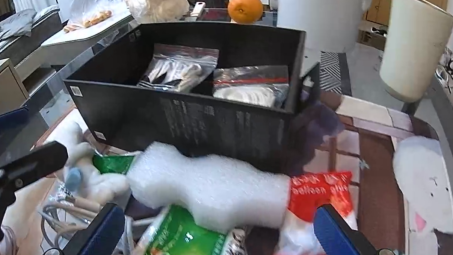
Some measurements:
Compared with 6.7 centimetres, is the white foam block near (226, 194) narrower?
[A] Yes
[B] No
[A]
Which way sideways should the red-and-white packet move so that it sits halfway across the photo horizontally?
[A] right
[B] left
[B]
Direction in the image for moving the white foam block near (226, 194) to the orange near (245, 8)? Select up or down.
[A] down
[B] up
[B]
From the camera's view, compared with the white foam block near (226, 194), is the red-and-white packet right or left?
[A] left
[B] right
[B]
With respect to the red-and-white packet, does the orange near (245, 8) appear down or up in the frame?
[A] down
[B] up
[B]
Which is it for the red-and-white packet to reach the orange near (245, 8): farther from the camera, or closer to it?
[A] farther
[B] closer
[A]
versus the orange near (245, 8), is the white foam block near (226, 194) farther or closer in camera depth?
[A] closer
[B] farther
[A]
